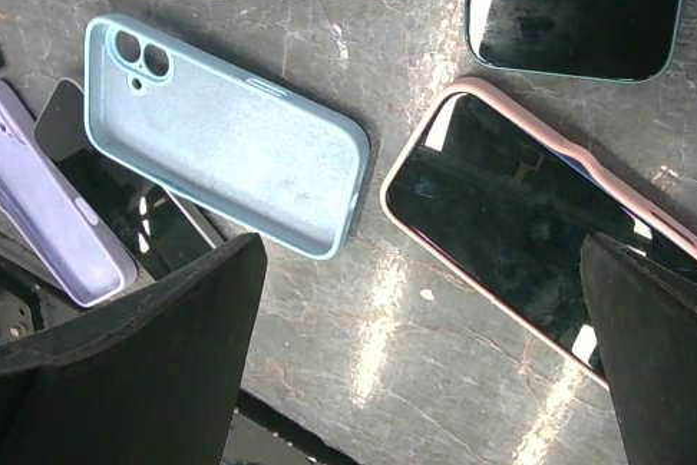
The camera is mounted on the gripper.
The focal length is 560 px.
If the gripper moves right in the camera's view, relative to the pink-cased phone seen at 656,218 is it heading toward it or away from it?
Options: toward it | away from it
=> toward it
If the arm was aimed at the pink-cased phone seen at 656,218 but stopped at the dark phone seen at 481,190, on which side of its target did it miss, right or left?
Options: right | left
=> left
